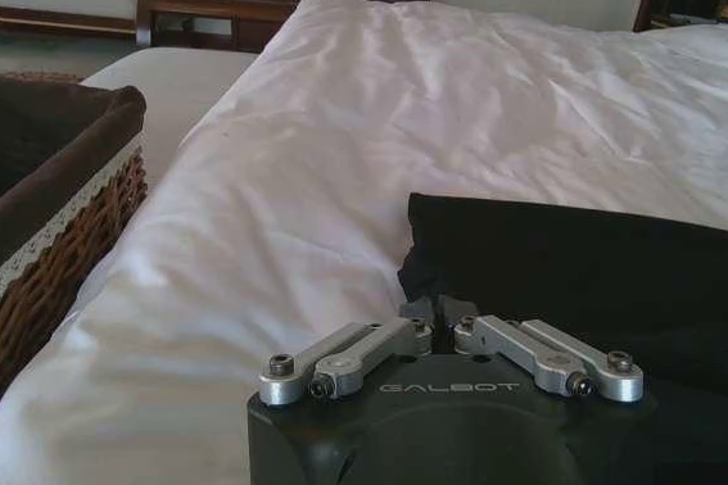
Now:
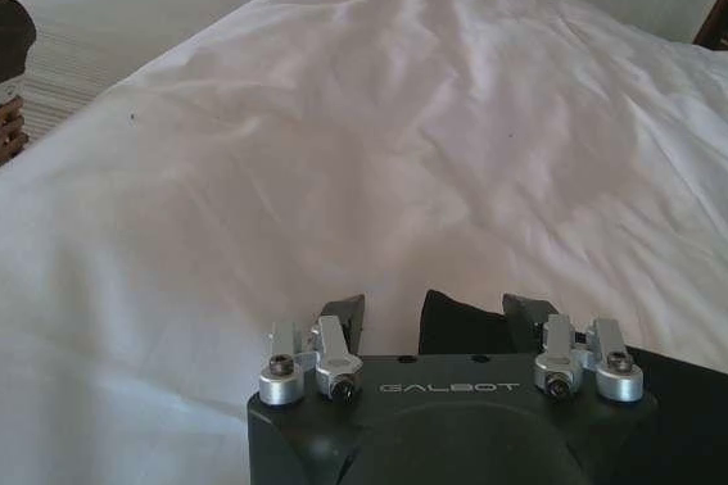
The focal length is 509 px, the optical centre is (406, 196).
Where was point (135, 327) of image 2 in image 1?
[271, 213]
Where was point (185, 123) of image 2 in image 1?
[253, 134]
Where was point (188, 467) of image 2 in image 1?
[312, 261]
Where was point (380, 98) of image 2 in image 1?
[362, 109]
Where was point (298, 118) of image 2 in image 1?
[313, 126]
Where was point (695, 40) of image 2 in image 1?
[634, 26]
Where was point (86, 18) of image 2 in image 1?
hidden
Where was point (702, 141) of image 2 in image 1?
[609, 100]
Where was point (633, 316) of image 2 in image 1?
[543, 199]
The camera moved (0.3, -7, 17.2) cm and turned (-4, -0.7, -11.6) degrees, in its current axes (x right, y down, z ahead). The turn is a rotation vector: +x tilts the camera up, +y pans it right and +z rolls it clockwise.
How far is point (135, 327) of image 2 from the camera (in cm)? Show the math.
Match in image 1: (271, 213)
Lens distortion: small
Corrected for the turn = (271, 213) rotated by (4, 0.7, 11.6) degrees = (280, 151)
Parallax in y = 151 - 327 = -176 px
Pixels from centre = 151 - 196 = -45 px
Depth = (focal length * move down - pixels from centre * move ahead) / parallax = (509 * (-7) - (-45) * 17.2) / (-176) = (-3563 - (-774)) / (-176) = -2789 / (-176) = 15.8 cm
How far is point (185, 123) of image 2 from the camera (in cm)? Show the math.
Match in image 1: (253, 134)
Lens distortion: small
Corrected for the turn = (253, 134) rotated by (4, 0.7, 11.6) degrees = (277, 69)
Parallax in x = 277 - 185 = 92 px
Pixels from centre = 277 - 406 = -129 px
Depth = (focal length * move right - pixels from centre * move ahead) / parallax = (509 * 0.3 - (-129) * 17.2) / 92 = (152.7 - (-2218.8)) / 92 = 2371.5 / 92 = 25.8 cm
